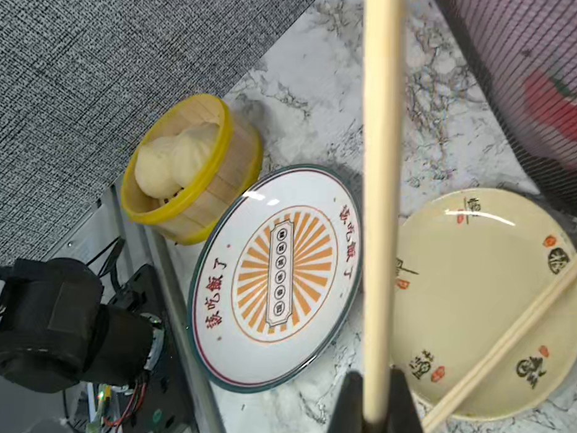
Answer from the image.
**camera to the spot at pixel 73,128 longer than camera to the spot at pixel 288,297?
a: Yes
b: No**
a

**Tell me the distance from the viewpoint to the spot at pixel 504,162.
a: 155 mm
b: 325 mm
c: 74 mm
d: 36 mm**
b

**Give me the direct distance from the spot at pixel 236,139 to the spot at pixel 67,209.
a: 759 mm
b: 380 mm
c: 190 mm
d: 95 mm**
b

